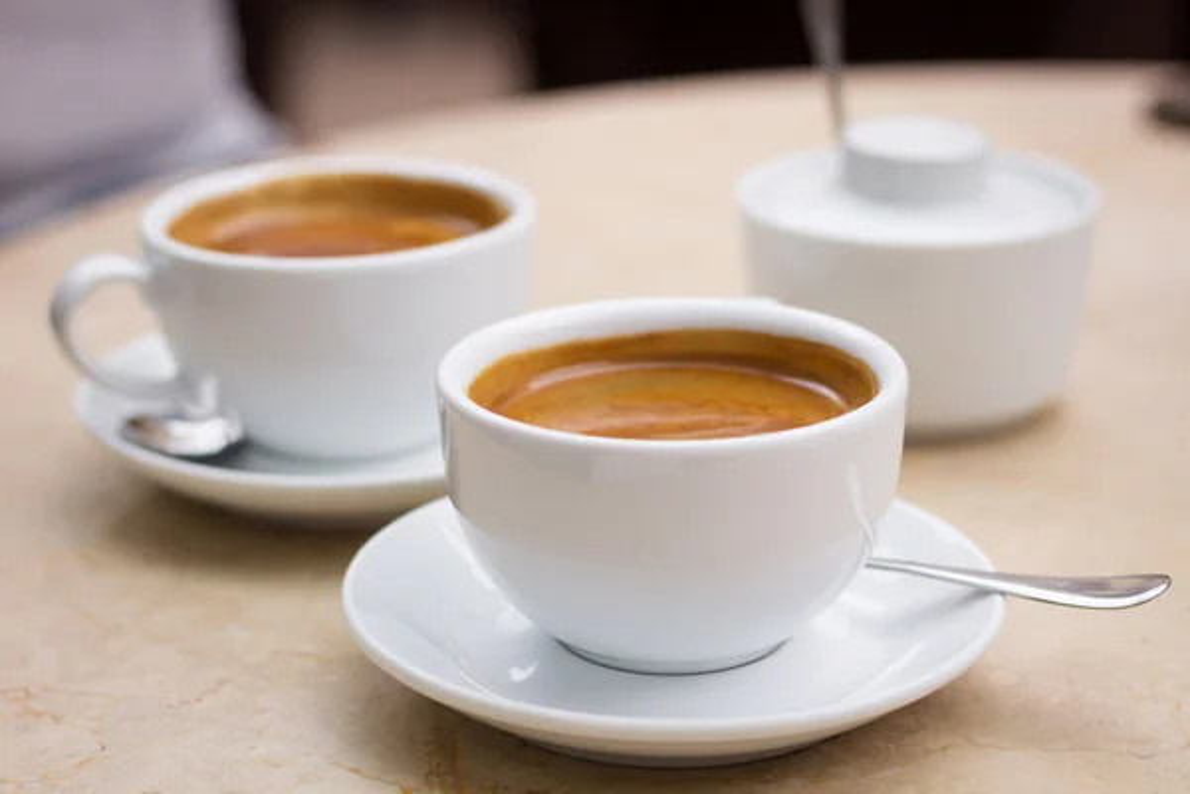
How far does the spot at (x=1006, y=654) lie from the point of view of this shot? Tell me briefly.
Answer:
The spot at (x=1006, y=654) lies at roughly 61cm from the camera.
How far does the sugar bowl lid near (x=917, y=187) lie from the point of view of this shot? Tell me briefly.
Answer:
The sugar bowl lid near (x=917, y=187) lies at roughly 74cm from the camera.
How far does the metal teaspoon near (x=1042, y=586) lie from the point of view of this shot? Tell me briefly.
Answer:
The metal teaspoon near (x=1042, y=586) lies at roughly 59cm from the camera.
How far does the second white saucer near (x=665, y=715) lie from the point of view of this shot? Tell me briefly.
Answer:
The second white saucer near (x=665, y=715) lies at roughly 56cm from the camera.
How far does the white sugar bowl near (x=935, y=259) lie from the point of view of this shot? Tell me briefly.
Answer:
The white sugar bowl near (x=935, y=259) lies at roughly 71cm from the camera.
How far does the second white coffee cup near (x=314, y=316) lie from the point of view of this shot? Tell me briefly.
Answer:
The second white coffee cup near (x=314, y=316) lies at roughly 68cm from the camera.
